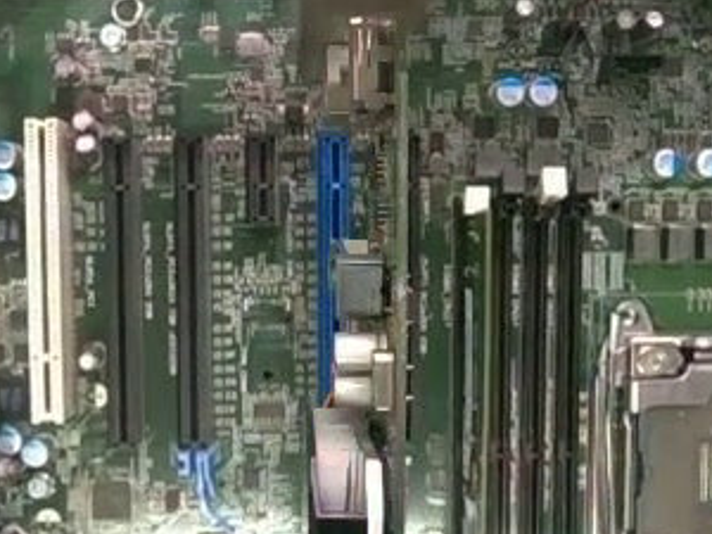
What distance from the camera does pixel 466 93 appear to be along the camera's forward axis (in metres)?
0.28

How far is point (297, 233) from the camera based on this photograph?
274mm

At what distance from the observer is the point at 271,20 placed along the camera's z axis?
0.27 metres

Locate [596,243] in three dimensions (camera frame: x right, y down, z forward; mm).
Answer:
(70, -7, 278)

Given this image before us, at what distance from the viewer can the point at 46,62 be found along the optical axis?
26.8 centimetres

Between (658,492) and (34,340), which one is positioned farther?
(658,492)

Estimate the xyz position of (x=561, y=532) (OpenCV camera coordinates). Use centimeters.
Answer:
(6.1, 7.9, 27.9)

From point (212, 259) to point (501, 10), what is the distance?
111 millimetres

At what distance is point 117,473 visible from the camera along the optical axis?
27.3 centimetres

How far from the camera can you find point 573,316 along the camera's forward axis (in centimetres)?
27.5

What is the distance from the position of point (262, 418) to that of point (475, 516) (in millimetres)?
70

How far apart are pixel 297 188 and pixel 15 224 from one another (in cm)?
8.2

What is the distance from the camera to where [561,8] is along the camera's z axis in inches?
10.80

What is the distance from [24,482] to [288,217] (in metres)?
0.11

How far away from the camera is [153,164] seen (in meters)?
0.27

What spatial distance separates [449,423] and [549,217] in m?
0.07

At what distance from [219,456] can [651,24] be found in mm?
174

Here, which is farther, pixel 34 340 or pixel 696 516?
pixel 696 516

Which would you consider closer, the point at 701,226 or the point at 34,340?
the point at 34,340

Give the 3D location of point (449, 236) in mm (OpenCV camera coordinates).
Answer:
(27, -9, 275)

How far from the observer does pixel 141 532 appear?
273mm
